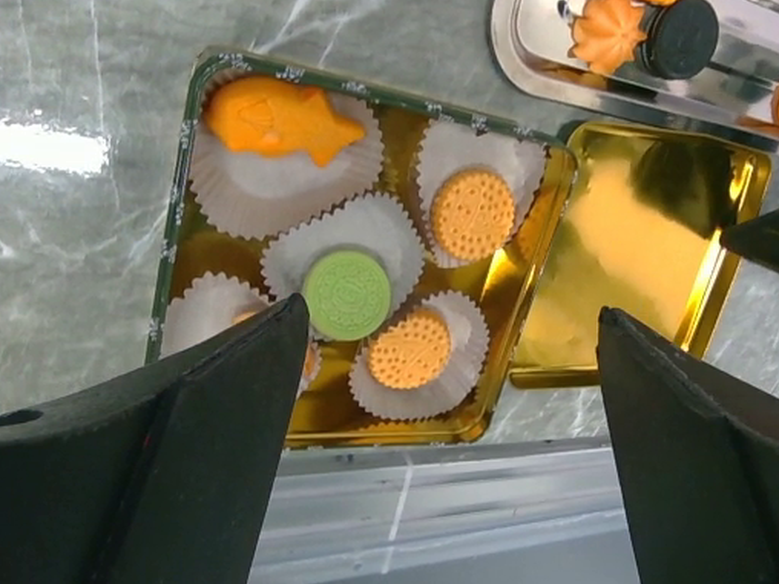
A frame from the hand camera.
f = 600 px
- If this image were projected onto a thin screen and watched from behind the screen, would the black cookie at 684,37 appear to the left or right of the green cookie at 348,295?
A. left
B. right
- A.
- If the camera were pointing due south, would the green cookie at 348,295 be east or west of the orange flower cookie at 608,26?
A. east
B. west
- A.
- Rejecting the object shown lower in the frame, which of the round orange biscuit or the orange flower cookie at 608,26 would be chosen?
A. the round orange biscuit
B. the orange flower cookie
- B.
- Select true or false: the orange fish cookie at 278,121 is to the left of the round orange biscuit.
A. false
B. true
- B.
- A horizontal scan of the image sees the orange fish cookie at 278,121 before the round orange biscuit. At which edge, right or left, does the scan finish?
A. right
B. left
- A.
